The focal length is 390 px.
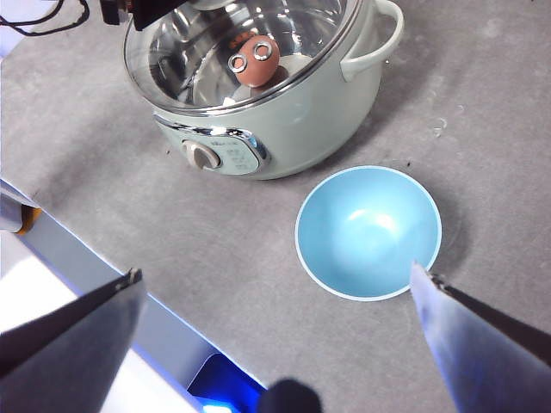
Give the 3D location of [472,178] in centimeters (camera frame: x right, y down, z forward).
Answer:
(18.1, -2.6, 37.2)

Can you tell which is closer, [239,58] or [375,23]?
[375,23]

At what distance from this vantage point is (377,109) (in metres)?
0.437

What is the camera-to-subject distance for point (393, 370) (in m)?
0.328

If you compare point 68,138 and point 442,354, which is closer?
point 442,354

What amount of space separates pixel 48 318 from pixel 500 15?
51.7cm

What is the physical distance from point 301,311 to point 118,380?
8.28 inches

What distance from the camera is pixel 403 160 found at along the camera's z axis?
402 millimetres

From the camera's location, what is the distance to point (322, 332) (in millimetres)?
358

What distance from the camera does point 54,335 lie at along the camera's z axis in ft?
0.278

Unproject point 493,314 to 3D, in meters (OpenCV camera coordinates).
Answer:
(0.054, 0.028, 0.100)

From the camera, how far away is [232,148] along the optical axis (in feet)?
1.134

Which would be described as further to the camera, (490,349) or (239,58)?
(239,58)

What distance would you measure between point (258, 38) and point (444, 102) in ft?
0.677

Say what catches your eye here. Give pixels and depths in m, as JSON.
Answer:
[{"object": "brown egg", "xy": [258, 62], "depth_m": 0.400}, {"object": "plate", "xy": [368, 232], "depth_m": 0.374}, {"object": "steamer", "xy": [284, 120], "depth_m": 0.332}]

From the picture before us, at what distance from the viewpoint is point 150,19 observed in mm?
358

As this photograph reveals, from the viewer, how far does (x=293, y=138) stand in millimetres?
353

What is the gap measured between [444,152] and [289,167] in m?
0.157
